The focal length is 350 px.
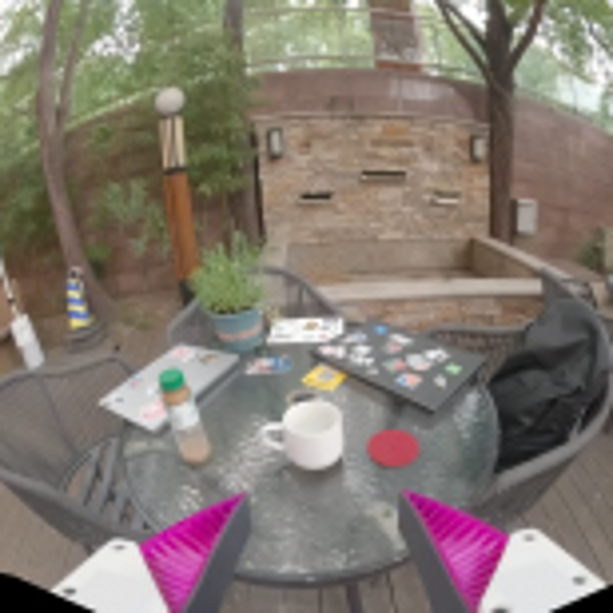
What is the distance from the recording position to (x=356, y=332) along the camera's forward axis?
0.966m

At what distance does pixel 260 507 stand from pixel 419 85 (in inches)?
168.90

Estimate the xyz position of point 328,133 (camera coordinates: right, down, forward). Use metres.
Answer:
(0.211, -1.895, 3.442)

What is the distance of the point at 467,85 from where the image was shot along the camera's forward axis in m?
3.285

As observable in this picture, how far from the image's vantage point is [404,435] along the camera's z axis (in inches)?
22.11

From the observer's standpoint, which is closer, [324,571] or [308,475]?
[324,571]

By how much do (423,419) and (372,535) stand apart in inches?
10.57

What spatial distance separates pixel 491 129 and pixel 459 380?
164.93 inches

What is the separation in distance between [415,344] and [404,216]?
3.308 meters

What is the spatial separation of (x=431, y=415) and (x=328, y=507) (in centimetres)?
28.3

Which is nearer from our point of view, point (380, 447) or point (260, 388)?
point (380, 447)

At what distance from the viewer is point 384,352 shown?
0.842m

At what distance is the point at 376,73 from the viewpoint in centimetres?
321.2

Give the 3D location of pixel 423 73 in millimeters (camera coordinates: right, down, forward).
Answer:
(1300, -2827, 3224)

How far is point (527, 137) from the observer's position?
140.67 inches

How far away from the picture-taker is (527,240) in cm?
410.0

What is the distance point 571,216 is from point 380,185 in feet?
10.416

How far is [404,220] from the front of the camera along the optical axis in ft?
12.696

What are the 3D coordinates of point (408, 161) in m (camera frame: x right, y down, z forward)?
(1.116, -1.695, 3.618)

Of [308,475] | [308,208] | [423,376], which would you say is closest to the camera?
[308,475]

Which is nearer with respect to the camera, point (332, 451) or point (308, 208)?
point (332, 451)

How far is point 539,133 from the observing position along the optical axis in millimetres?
3549

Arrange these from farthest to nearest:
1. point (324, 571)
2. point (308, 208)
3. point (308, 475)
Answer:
point (308, 208) → point (308, 475) → point (324, 571)
